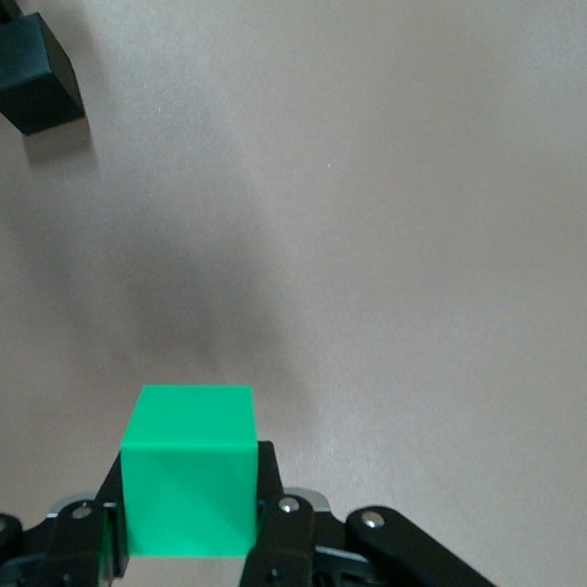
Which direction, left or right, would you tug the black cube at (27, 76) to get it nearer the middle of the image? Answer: Right
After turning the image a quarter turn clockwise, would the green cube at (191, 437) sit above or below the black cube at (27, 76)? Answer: Below
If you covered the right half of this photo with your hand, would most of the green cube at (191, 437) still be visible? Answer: Yes
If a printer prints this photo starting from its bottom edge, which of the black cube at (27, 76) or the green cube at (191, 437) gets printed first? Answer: The green cube
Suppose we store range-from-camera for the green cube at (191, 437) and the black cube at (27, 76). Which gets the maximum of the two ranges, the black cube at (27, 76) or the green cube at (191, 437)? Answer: The black cube
